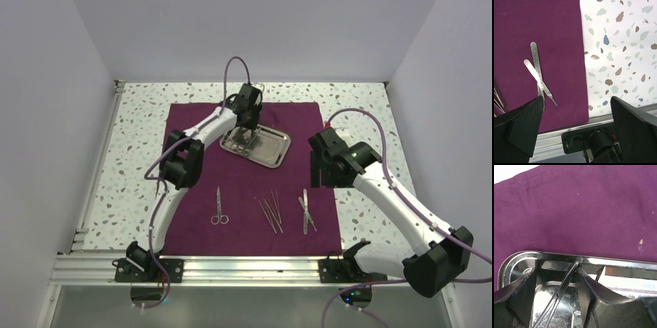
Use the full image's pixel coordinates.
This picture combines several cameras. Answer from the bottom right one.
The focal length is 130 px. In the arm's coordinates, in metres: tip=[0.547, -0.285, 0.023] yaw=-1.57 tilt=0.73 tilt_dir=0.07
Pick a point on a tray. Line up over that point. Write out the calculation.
Tray: at (521, 258)
Where the gripper would land: (556, 269)
Error right in the picture ≈ -0.039 m
Error up in the picture ≈ 0.012 m
Picture right, in the arm's axes = (cos(yaw), sin(yaw)) = (cos(-1.57), sin(-1.57)) = (0.001, -1.000)
Picture up, in the arm's axes = (-sin(yaw), cos(yaw)) = (1.000, 0.001)
Move = error right × picture right + error up × picture up = -0.039 × (0.001, -1.000) + 0.012 × (1.000, 0.001) = (0.012, 0.039) m
Goal = tip + move = (0.547, -0.285) + (0.012, 0.039) = (0.559, -0.246) m
Distance to move = √(0.012² + 0.039²) = 0.041 m
Lined up to begin with (within 0.02 m)? 0.041 ≥ 0.02, so no
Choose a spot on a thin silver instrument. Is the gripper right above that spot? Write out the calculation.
Thin silver instrument: at (563, 285)
Where the gripper would land: (556, 269)
Error right in the picture ≈ 0.008 m
Error up in the picture ≈ -0.016 m
Picture right, in the arm's axes = (cos(yaw), sin(yaw)) = (cos(-1.57), sin(-1.57)) = (0.001, -1.000)
Picture up, in the arm's axes = (-sin(yaw), cos(yaw)) = (1.000, 0.001)
Move = error right × picture right + error up × picture up = 0.008 × (0.001, -1.000) + (-0.016) × (1.000, 0.001) = (-0.016, -0.008) m
Goal = tip + move = (0.547, -0.285) + (-0.016, -0.008) = (0.531, -0.293) m
Distance to move = √((-0.016)² + (-0.008)²) = 0.018 m
Lined up (within 0.02 m)? 0.018 < 0.02, so yes
